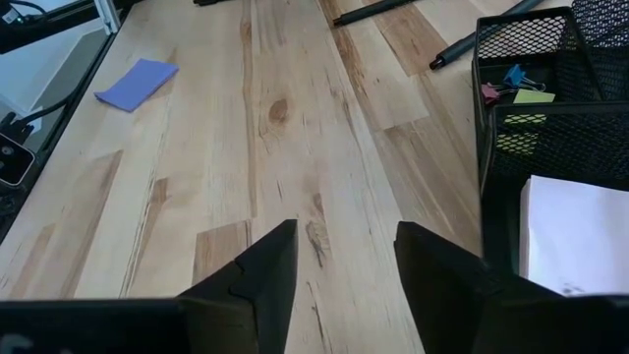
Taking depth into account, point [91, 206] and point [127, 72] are 0.219 m apart.
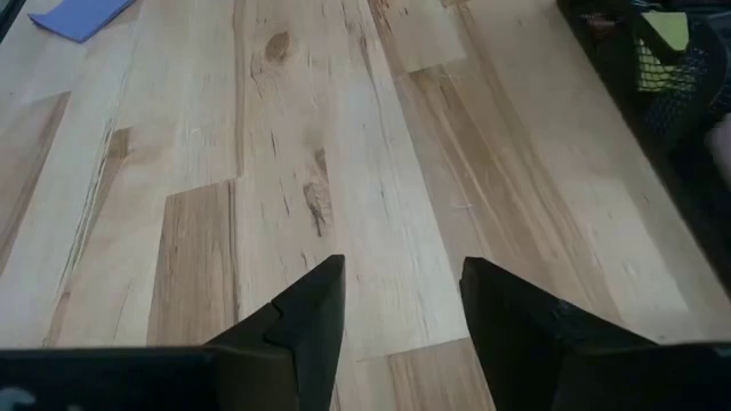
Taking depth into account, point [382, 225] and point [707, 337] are 0.119 m apart.
